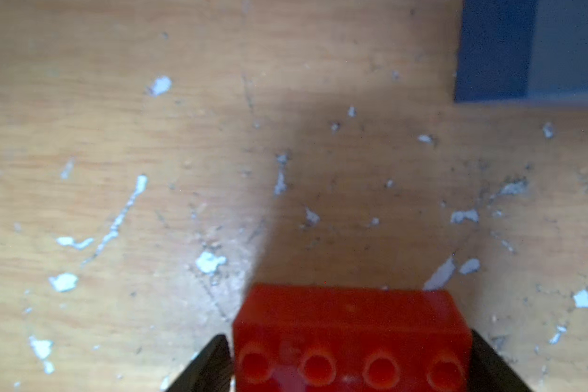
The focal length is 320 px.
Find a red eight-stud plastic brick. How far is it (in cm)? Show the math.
Pixel: (351, 361)
Edges: (234, 361), (467, 369)
Size in the image = √((467 − 234)² + (369 − 361)²) = 233 px
True size ≈ 5.9 cm
Depth = focal length × true size / size in the image = 320 × 5.9 / 233 = 8.1 cm
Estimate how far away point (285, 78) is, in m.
0.091
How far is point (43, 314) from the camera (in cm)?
10.5
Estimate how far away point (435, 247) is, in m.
0.097
